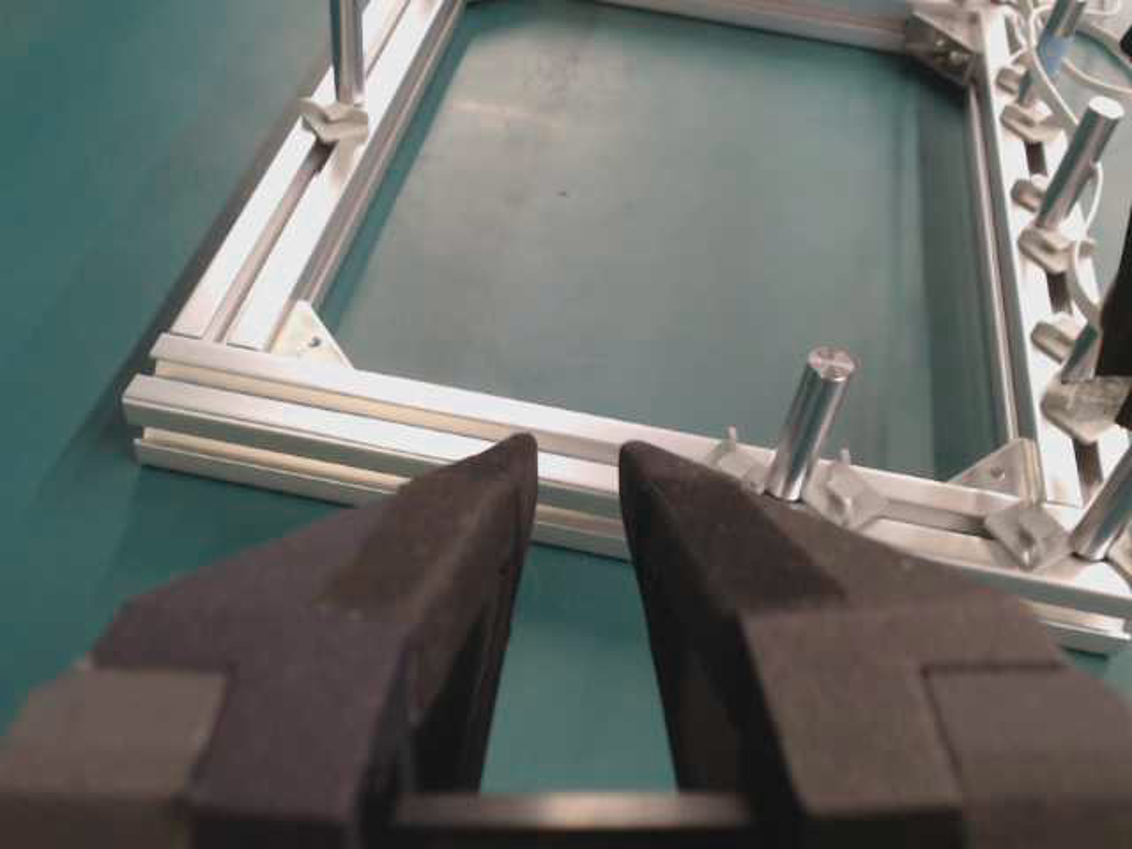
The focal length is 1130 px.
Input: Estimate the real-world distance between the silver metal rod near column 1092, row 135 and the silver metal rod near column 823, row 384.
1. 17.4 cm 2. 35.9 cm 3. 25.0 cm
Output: 1.
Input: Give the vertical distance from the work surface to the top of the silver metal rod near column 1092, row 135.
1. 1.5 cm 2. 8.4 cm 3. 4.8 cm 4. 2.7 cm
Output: 2.
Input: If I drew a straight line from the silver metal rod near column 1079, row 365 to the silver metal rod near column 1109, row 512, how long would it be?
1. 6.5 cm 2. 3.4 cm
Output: 1.
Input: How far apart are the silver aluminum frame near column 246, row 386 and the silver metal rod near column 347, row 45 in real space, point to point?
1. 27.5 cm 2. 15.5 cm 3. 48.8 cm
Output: 2.
